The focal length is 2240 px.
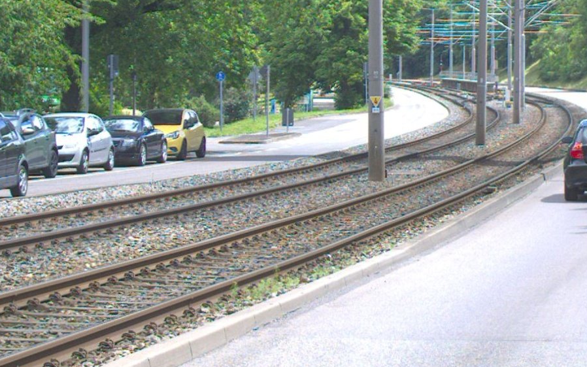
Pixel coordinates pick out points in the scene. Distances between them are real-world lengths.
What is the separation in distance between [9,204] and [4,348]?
17.7 meters

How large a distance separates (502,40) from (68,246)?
52.7 meters

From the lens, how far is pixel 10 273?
21949mm

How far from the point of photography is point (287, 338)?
587 inches

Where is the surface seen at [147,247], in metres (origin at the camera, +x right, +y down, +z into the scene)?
(-1.73, 0.75, 26.51)

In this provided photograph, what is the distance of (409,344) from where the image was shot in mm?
14779

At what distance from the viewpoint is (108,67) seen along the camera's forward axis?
70915mm

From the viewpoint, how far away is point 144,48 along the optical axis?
247ft

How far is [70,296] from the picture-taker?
1954cm

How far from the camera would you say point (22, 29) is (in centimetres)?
5757

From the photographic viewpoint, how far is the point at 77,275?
73.6 feet

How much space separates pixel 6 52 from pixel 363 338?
144 ft

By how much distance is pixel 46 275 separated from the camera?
22105 mm

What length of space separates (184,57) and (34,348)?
6193 centimetres

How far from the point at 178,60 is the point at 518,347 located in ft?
212

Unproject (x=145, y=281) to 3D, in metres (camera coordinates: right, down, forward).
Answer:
(-1.44, 0.95, 21.81)

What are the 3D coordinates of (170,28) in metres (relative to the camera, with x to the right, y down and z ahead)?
(-4.23, -5.30, 76.92)
